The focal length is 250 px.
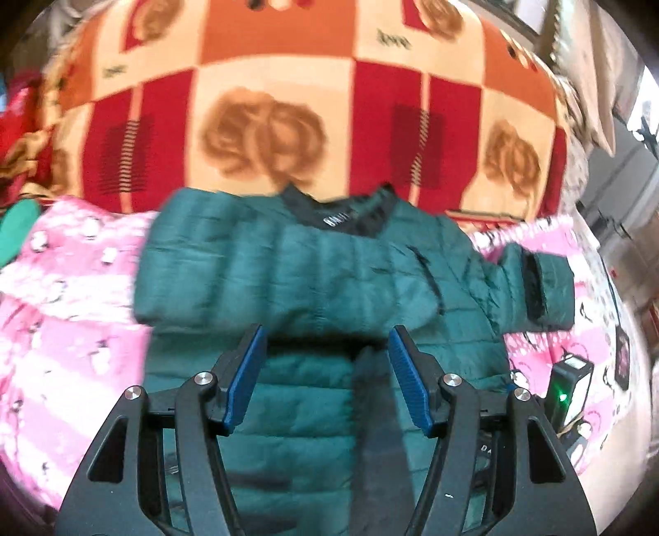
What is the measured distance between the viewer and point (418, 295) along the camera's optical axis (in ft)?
0.894

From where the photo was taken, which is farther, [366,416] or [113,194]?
[113,194]

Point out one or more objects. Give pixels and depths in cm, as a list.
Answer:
- black collar (350, 215): 36.9 cm
- dark green quilted puffer jacket (321, 388): 21.6 cm

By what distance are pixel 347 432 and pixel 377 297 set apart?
13.6 cm

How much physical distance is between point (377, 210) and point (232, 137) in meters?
0.253

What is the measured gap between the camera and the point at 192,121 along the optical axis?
0.316 m

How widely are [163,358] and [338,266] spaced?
20.4 cm

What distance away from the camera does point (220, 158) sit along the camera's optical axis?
34.4cm

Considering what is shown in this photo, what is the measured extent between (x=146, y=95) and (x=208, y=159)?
0.200 metres

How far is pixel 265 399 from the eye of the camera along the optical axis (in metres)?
0.198

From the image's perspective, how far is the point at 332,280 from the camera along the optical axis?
25.4cm

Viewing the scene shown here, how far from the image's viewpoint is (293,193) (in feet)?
1.176

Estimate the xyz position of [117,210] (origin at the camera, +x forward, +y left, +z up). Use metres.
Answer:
(0.341, 0.385, 0.109)

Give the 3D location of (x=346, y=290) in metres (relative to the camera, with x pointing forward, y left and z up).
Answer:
(0.252, -0.020, -0.020)

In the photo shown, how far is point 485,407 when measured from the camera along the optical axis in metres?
0.063

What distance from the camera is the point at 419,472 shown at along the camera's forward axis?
0.557ft

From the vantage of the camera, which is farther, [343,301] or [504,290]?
[504,290]

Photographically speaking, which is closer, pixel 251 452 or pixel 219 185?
pixel 251 452
